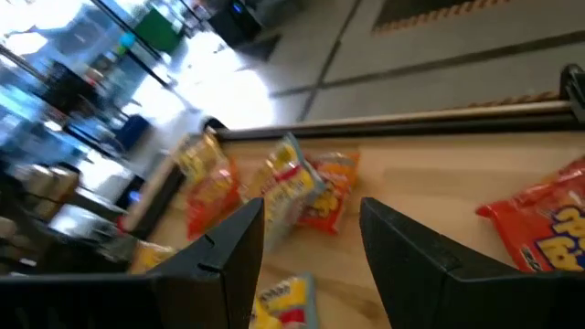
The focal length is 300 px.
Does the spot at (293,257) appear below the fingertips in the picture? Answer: yes
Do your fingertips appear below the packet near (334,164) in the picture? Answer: yes
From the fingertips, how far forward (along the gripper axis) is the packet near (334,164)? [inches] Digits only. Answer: 12
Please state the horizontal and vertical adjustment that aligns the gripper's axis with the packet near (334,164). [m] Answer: right by 0.05, down by 0.09
